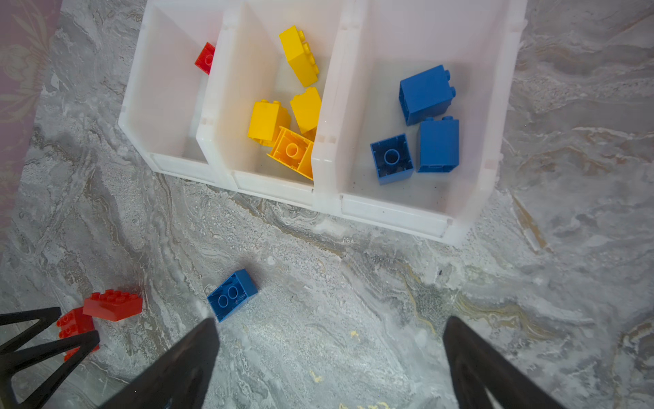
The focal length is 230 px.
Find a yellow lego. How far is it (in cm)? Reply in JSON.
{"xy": [300, 58], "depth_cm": 23.4}
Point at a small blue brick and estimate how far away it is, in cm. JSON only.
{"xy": [391, 155], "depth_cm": 20.9}
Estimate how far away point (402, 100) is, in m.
0.226
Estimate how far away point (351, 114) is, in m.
0.200
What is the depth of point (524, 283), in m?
0.205
